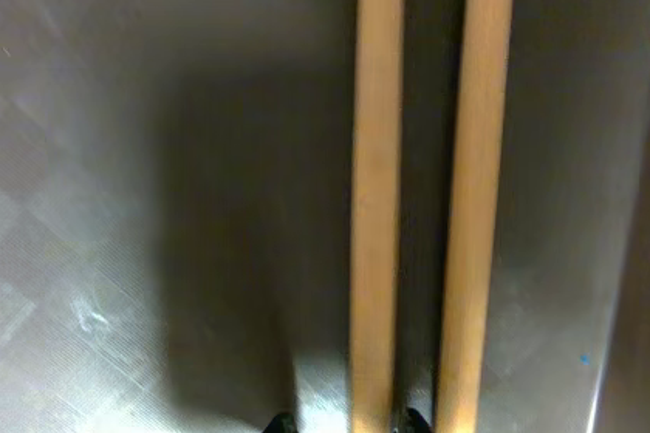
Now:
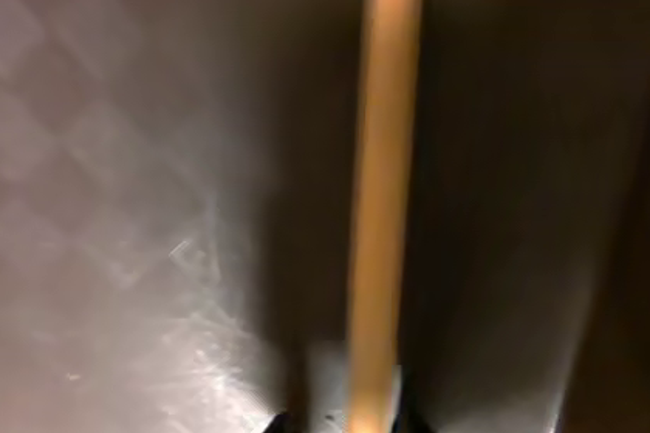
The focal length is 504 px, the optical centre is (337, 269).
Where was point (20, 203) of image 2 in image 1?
[79, 172]
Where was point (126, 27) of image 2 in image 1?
out of view
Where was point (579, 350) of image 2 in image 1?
[620, 266]
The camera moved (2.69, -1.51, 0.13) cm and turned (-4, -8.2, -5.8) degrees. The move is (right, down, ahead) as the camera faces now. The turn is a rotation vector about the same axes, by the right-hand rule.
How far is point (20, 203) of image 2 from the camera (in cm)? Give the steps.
In image 1: (79, 172)
Lens distortion: small
With the camera's turn undone = (79, 172) rotated by (4, 8.2, 5.8) degrees = (173, 121)
Parallax in x = 173 - 20 = 153 px
Pixels from centre = 173 - 337 = -164 px
Depth = (focal length · move right - pixels from centre · move ahead) / parallax = (504 · 2.69 - (-164) · 0.13) / 153 = (1355.76 - (-21.32)) / 153 = 1377.08 / 153 = 9.0 cm
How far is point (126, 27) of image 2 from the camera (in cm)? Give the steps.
In image 1: out of view, so can't triangulate
Estimated depth ≈ 7.8 cm
